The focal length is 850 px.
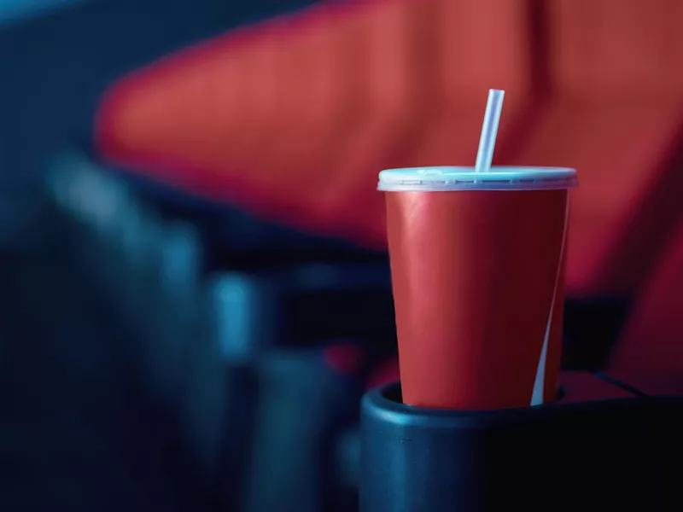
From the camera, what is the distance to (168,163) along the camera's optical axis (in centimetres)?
301

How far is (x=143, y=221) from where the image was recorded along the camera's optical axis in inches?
69.2

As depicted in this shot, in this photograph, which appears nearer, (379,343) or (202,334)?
(379,343)

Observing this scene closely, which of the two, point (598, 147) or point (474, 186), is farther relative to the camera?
point (598, 147)

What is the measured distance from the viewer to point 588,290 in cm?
73

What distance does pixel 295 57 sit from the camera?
2209 millimetres

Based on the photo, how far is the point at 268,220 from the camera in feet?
5.26

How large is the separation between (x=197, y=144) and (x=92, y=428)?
174 cm

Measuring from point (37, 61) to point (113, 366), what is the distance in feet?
12.3

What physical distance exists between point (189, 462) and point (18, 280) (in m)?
2.00

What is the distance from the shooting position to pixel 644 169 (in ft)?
2.42

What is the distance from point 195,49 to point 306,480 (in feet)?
11.6

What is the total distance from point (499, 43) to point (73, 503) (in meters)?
0.83

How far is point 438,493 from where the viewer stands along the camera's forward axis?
0.46 m

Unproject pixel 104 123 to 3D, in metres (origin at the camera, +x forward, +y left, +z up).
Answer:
(4.67, 1.31, 0.73)

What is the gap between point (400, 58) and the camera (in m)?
1.49

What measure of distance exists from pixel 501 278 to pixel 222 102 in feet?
8.31

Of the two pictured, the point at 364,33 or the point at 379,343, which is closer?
the point at 379,343

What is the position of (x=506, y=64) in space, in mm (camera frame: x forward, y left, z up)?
(1100, -215, 249)

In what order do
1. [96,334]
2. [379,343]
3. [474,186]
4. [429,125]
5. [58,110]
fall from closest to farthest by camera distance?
[474,186] < [379,343] < [429,125] < [96,334] < [58,110]

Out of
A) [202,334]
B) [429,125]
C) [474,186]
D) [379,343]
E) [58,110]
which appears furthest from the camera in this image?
[58,110]

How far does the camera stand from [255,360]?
31.6 inches

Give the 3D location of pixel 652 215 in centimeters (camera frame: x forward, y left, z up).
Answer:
(70, -26, 3)
